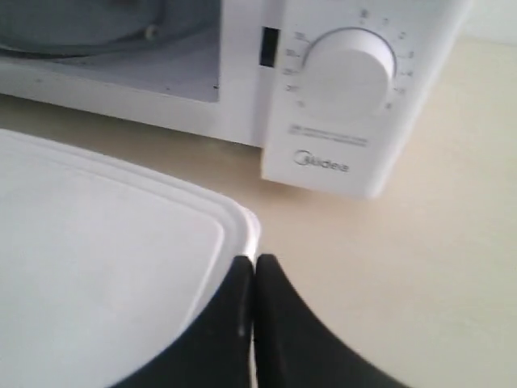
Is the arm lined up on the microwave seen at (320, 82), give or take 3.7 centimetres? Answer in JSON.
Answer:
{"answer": false}
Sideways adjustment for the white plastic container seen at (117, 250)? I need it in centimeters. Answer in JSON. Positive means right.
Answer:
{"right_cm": -8.5}
